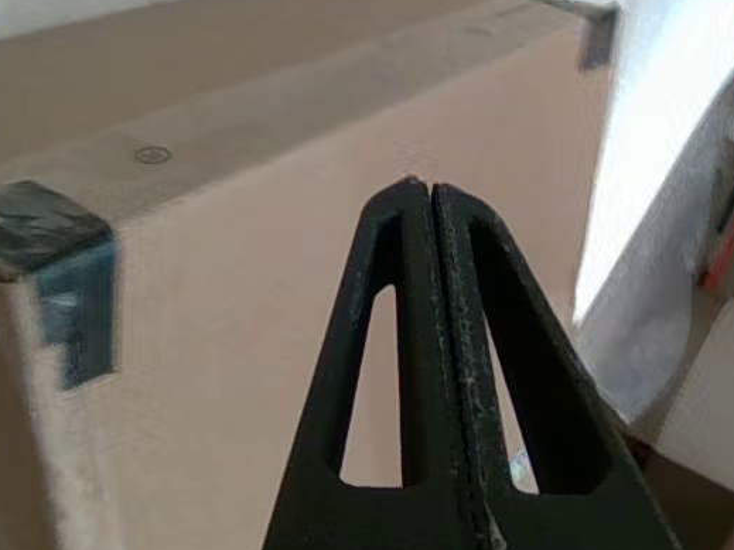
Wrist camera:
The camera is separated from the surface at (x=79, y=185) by 22.9 centimeters.
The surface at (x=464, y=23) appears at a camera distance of 37.2 centimeters.
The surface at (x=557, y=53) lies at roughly 38.1 centimeters from the camera.
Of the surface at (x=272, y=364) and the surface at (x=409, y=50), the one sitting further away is the surface at (x=409, y=50).
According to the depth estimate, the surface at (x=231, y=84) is 29.2 centimeters from the camera.
